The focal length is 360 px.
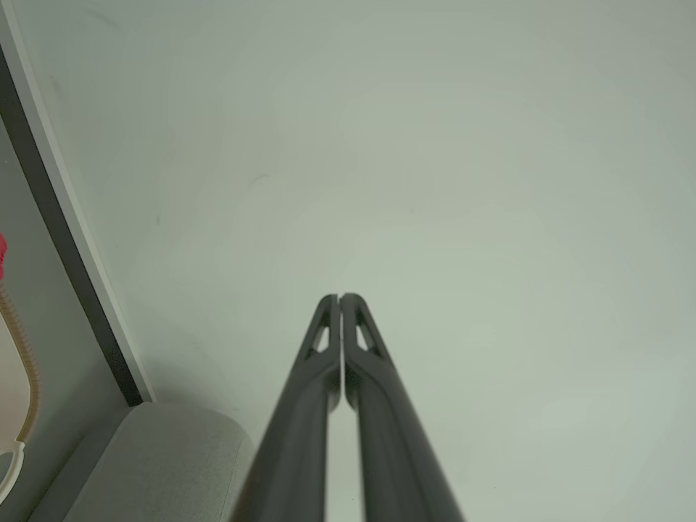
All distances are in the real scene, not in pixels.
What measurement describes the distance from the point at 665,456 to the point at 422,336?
78.2 cm

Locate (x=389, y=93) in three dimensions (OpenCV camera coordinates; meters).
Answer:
(0.057, -0.229, 0.494)

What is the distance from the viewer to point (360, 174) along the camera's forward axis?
54.8 cm

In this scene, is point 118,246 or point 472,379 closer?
point 118,246

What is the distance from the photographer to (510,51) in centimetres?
47.1

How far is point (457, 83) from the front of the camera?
1.604 ft

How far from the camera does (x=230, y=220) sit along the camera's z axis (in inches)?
22.97

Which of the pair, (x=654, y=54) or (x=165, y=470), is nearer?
(x=654, y=54)

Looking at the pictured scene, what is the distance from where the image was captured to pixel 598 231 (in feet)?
1.945

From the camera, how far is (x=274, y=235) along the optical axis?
0.598 metres

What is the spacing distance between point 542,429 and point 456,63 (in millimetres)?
827

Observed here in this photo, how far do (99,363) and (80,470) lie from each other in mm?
230

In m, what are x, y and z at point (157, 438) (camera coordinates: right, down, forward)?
(-0.340, 0.317, 0.596)

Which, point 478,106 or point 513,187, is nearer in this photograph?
point 478,106

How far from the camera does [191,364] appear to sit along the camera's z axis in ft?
2.463

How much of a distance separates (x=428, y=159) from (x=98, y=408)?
0.821 m

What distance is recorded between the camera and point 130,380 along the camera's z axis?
76.9cm

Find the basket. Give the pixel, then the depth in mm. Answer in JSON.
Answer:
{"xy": [9, 394], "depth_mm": 380}
